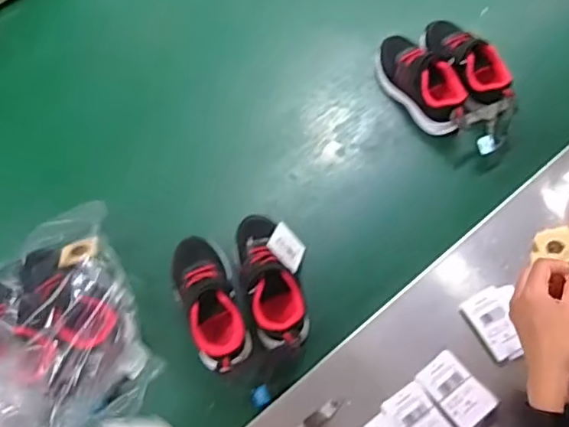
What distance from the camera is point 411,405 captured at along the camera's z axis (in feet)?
2.103

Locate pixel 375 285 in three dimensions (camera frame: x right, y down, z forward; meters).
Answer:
(0.115, 0.091, 0.719)

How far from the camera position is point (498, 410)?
2.114ft

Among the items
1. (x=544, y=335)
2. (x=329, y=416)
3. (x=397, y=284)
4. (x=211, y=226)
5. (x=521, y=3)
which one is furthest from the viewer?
(x=521, y=3)

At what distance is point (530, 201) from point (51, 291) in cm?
61.6

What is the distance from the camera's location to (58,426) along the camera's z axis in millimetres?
558

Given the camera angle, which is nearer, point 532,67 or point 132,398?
point 132,398

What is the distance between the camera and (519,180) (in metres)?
0.762

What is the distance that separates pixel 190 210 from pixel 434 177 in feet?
1.141

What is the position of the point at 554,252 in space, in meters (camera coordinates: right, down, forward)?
(0.341, 0.049, 0.716)

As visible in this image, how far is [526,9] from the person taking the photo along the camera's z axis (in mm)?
1004

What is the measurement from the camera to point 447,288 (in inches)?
27.43

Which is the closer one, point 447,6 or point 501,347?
point 501,347

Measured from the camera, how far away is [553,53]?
36.60 inches

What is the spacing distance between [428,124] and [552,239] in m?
0.230

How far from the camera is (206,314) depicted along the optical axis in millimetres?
678

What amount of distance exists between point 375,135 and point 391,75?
0.305 feet

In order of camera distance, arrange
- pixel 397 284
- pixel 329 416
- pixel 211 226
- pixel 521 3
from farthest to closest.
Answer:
pixel 521 3
pixel 211 226
pixel 397 284
pixel 329 416

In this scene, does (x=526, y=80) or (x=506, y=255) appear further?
(x=526, y=80)

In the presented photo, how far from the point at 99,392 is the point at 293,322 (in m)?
0.228

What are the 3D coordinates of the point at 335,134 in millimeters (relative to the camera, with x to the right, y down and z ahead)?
(75, -116, 832)

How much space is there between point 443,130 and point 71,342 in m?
0.559

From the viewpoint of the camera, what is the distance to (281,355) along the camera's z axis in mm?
698
